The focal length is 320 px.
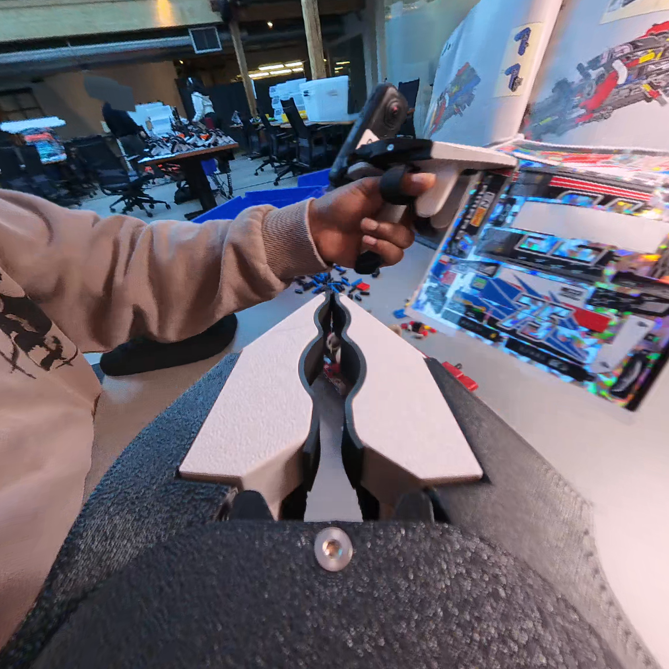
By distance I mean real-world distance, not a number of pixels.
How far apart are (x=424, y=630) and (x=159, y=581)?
0.037 meters

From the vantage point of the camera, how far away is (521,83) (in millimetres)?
363

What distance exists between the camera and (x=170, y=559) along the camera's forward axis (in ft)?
0.162

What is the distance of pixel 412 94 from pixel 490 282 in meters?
4.379

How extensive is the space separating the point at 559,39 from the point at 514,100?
6.3cm

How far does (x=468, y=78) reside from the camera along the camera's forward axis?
0.418m

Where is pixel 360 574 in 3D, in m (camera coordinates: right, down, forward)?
(0.004, 0.035, 0.048)

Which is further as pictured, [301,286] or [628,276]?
[301,286]

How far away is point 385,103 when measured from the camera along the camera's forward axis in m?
0.322

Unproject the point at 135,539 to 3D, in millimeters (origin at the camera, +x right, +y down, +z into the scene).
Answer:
(-34, 34, 55)

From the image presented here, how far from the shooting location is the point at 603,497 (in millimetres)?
237

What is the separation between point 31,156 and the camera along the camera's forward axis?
3.866 metres

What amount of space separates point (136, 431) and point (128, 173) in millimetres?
4682

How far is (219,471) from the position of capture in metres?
0.065

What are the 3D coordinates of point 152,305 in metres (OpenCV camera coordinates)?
(-0.222, -0.037, 0.388)

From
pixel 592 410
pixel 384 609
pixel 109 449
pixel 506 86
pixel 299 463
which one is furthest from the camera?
pixel 506 86

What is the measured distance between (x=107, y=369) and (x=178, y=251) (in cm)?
20.5

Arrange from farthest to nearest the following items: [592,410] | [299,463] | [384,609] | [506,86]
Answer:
[506,86]
[592,410]
[299,463]
[384,609]

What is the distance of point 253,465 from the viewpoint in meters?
0.066

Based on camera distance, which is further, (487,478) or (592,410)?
(592,410)

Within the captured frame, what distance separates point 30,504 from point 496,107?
601 millimetres

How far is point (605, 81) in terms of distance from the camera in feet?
1.004
